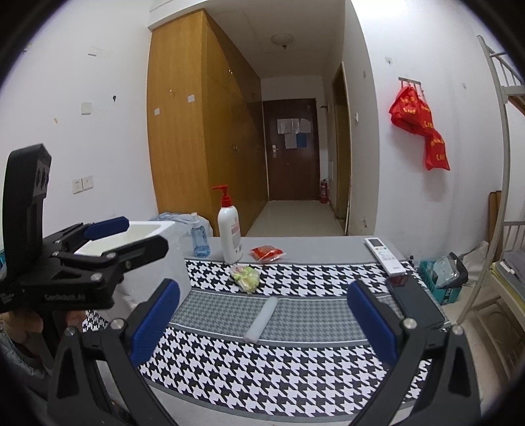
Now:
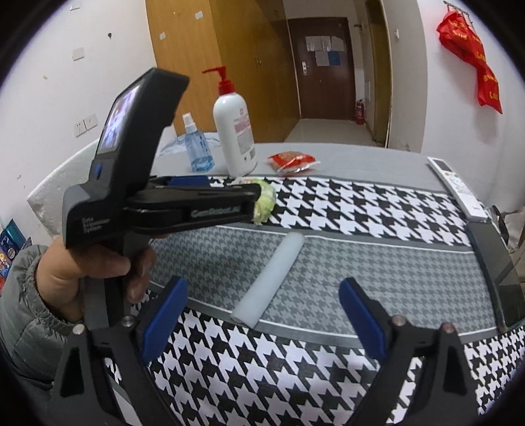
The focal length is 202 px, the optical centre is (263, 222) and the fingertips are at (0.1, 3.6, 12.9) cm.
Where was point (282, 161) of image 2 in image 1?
[261, 253]
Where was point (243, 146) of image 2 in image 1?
[235, 243]
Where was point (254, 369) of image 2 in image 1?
[259, 362]
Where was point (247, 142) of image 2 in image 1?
[238, 240]
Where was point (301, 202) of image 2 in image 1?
[275, 280]
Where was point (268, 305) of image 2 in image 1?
[262, 333]
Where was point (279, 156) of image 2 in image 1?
[258, 250]
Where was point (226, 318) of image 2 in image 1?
[240, 340]
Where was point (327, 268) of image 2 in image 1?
[292, 313]
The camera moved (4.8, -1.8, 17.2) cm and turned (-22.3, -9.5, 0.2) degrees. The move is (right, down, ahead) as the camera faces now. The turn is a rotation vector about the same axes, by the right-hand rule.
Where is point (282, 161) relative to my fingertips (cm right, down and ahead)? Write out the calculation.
Match in image 1: (261, 253)
Lens distortion: small
Without the rotation = (261, 253) rotated by (22.3, 9.5, -0.2) degrees = (295, 173)
Shift in x = 295 - 282 = 13 px
Pixels from centre = 295 - 263 = 32 px
Depth = (focal length * move right - pixels from centre * move ahead) / shift = (202 * 4.8 - 32 * 17.2) / 13 = (969.6 - 550.4) / 13 = 419.2 / 13 = 32.2 cm
Right of the camera ~ 3.3 cm
Down from the camera ~ -10.3 cm
Offset = (right, down, depth) - fingertips = (3.3, -10.3, 32.2) - (0.1, 3.6, 12.9) = (3.2, -13.9, 19.3) cm
Between the fingers? no
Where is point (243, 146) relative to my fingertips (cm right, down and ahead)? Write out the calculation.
Match in image 1: (235, 243)
Lens distortion: small
Without the rotation = (235, 243) rotated by (22.3, 9.5, -0.2) degrees = (269, 163)
Shift in x = 269 - 243 = 26 px
Pixels from centre = 269 - 263 = 6 px
Depth = (focal length * move right - pixels from centre * move ahead) / shift = (202 * 4.8 - 6 * 17.2) / 26 = (969.6 - 103.2) / 26 = 866.4 / 26 = 33.3 cm
Right of the camera ~ -3.3 cm
Down from the camera ~ -13.3 cm
Offset = (right, down, depth) - fingertips = (-3.3, -13.3, 33.3) - (0.1, 3.6, 12.9) = (-3.4, -16.9, 20.4) cm
Between the fingers? no
